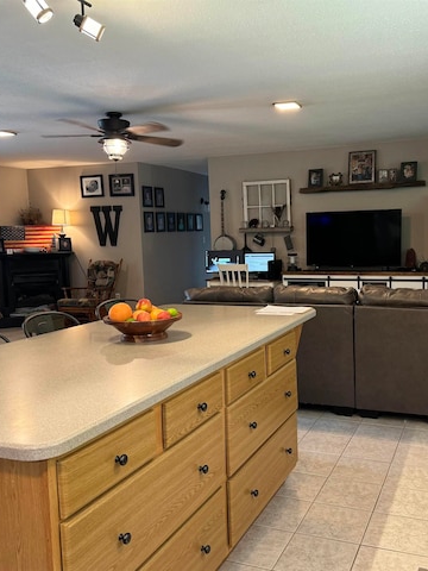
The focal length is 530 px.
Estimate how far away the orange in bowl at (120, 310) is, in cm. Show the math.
Edges: (107, 313), (133, 313)
Real size ~ 10.2 cm
Size in the image = 133 - 107 = 26 px
Distance = focal length * real size / size in the image = 530 * 10.2 / 26 = 207.9 cm
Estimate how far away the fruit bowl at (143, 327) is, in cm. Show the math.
Edges: (104, 322), (182, 316)
Real size ~ 32.0 cm
Size in the image = sqrt((182 - 104)**2 + (322 - 316)**2) = 78 px
Distance = focal length * real size / size in the image = 530 * 32.0 / 78 = 217.4 cm
